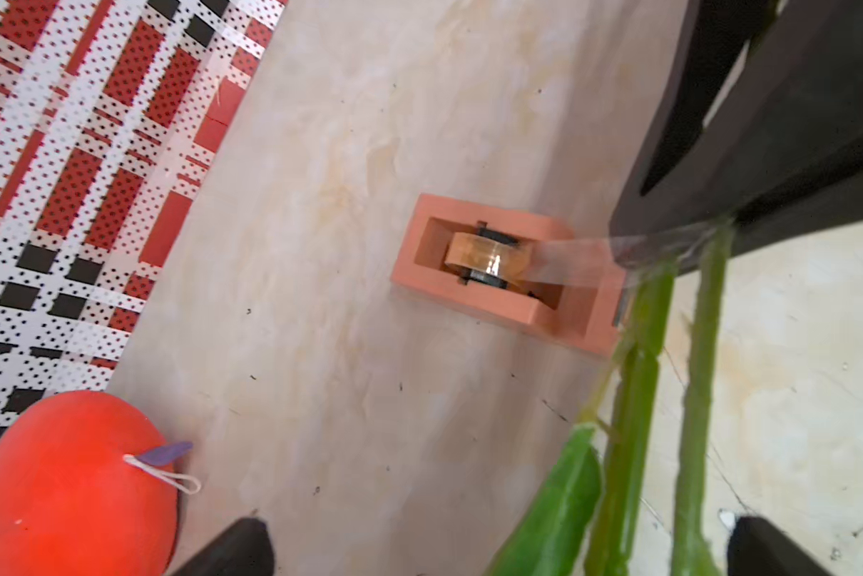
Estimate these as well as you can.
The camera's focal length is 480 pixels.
If the image is given a quarter turn clockwise, would the orange plush @ (68, 518) end up above or below the small roll @ (476, 253)? Above
If you widened the canvas to add room next to the small roll @ (476, 253) on the side away from the orange plush @ (68, 518), which edge would you extend, left or right? Right
Pushing a blind up over this picture from the bottom, which disappears first: the orange plush @ (68, 518) or the small roll @ (476, 253)? The orange plush
